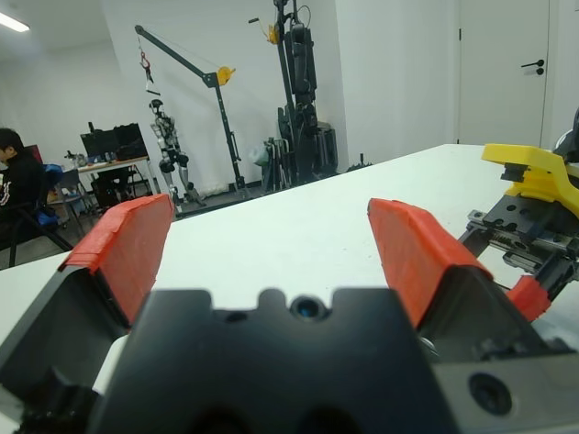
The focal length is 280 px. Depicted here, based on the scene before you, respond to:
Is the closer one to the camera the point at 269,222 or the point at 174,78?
the point at 269,222

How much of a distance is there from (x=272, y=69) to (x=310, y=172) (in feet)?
4.47

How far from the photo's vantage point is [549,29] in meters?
1.76

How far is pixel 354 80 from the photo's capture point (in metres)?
2.32

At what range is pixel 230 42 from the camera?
2802 millimetres

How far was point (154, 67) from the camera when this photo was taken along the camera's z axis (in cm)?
271.1

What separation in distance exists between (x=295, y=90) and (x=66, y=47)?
2.88 m

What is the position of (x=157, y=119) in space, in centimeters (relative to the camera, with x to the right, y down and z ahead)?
(-132.9, -97.9, 273.6)

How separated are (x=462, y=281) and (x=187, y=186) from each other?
3.10 metres

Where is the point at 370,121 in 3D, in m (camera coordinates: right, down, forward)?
(0.689, -0.817, 2.455)

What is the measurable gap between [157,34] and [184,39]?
25.9 centimetres

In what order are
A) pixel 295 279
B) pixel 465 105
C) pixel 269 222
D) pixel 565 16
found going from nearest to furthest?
pixel 295 279 < pixel 269 222 < pixel 565 16 < pixel 465 105

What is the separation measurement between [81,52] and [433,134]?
12.475 feet

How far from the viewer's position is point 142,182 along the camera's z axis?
3.29 meters

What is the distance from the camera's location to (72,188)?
2.85 metres

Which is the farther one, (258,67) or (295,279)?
(258,67)

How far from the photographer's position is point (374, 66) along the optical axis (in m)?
2.31

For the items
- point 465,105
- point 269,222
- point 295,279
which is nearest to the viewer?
point 295,279

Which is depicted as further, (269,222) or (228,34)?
(228,34)

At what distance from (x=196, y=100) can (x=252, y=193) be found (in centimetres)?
112.4

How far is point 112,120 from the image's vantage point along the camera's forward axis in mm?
3244

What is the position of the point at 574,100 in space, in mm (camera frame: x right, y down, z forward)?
(1757, -718, 1755)

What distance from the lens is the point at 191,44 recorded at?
8.955 feet
